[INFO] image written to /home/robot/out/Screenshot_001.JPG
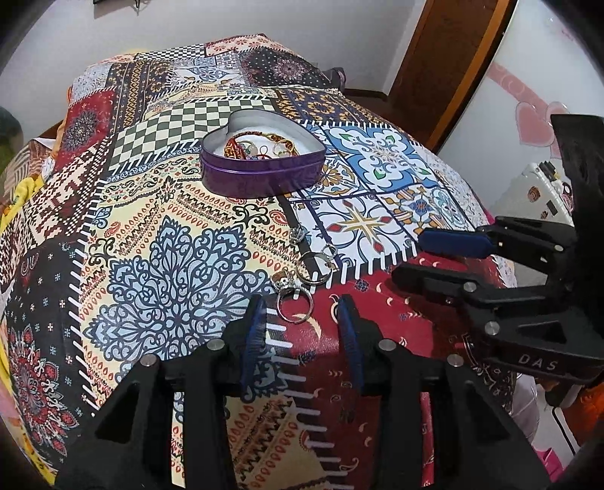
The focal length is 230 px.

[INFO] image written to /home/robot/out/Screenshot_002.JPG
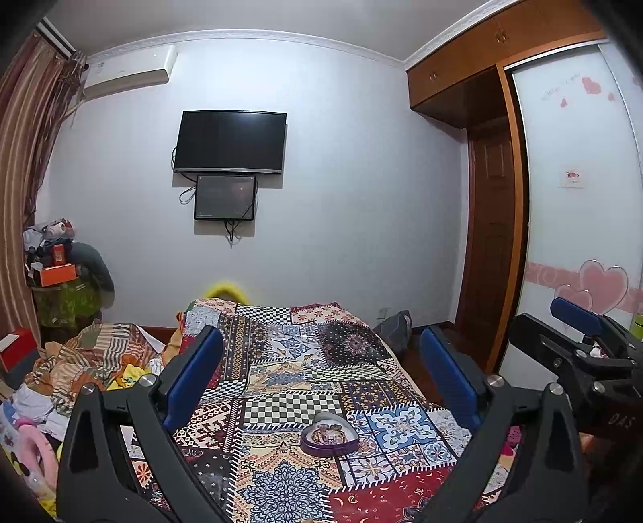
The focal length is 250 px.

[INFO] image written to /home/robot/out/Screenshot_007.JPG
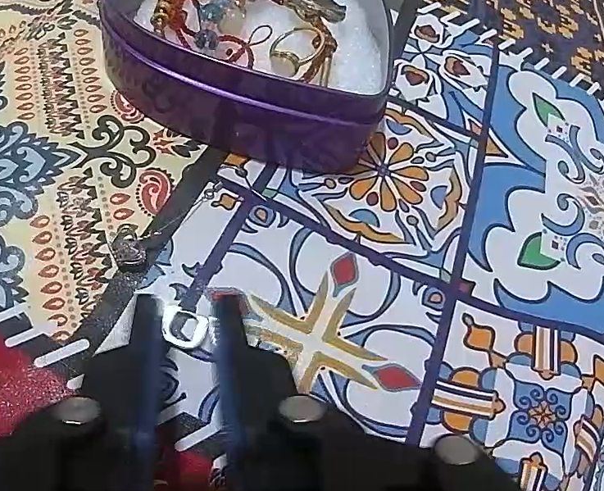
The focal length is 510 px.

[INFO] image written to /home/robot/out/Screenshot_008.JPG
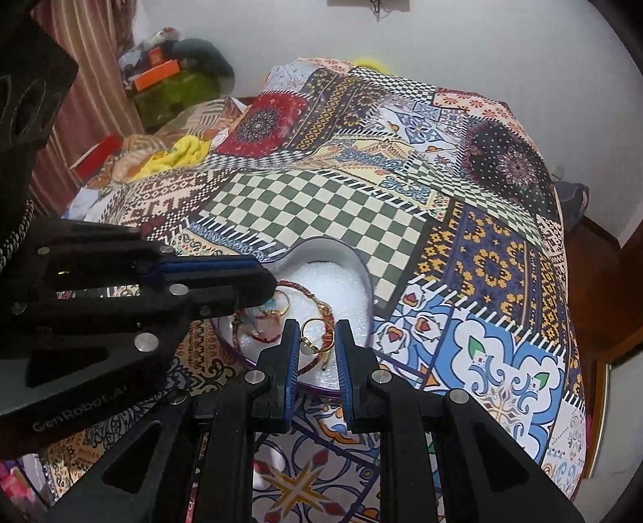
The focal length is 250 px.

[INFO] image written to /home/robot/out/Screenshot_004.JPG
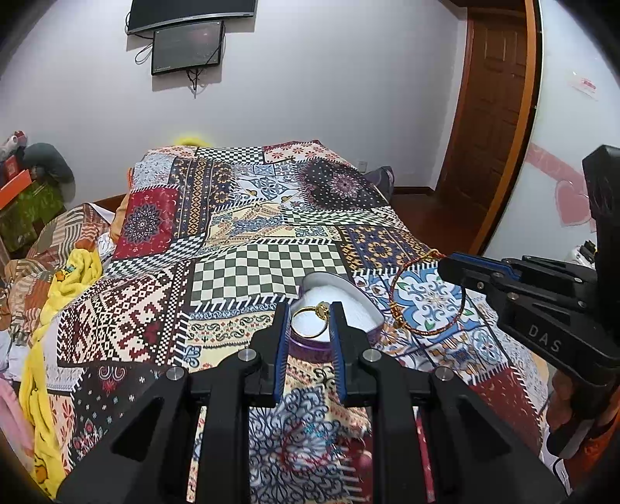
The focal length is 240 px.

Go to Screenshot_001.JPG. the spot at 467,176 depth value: 0.942 metres
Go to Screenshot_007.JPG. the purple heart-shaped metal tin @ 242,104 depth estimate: 0.139 metres
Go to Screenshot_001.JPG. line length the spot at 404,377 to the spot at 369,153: 0.247 metres
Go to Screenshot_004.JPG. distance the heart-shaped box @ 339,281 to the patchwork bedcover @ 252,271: 0.108 metres
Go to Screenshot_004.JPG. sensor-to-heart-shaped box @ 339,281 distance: 0.269 metres
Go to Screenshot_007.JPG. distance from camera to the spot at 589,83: 0.213 metres
